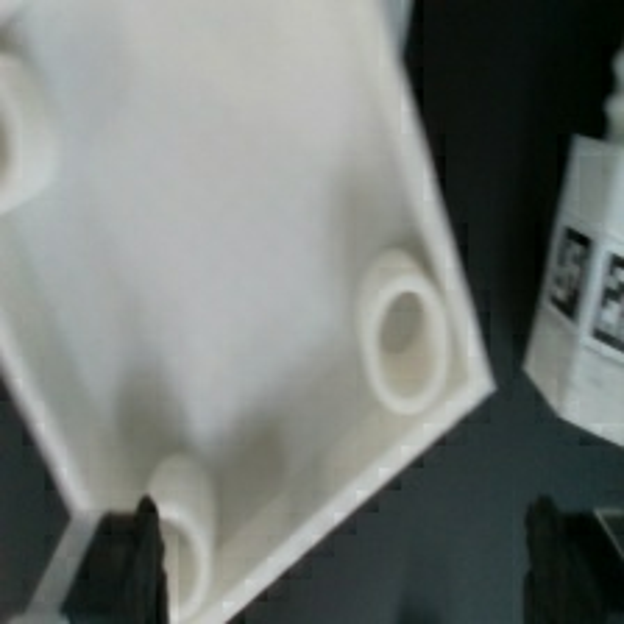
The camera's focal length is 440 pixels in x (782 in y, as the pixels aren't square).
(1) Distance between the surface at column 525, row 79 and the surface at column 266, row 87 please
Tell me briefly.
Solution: Approximately 11.0 centimeters.
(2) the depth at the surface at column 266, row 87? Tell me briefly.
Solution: 18.0 centimeters, roughly.
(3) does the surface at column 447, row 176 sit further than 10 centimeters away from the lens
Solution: Yes
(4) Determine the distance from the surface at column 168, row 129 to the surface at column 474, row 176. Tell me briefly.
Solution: Around 13.2 centimeters, point to point.
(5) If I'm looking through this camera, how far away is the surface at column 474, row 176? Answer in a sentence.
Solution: That's 19.4 centimeters.
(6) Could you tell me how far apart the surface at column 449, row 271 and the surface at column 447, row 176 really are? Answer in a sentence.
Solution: It comes to 3.2 centimeters.
